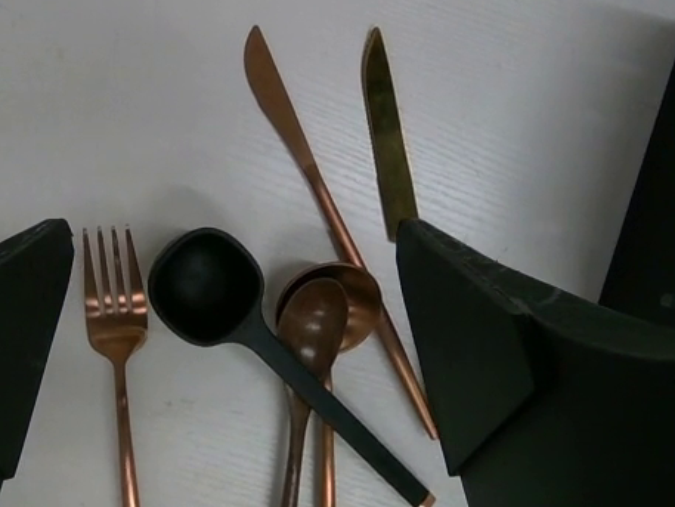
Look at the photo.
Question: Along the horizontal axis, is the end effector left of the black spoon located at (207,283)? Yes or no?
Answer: No

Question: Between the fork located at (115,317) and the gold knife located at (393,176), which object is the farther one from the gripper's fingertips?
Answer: gold knife

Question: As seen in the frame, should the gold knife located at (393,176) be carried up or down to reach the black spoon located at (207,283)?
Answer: down

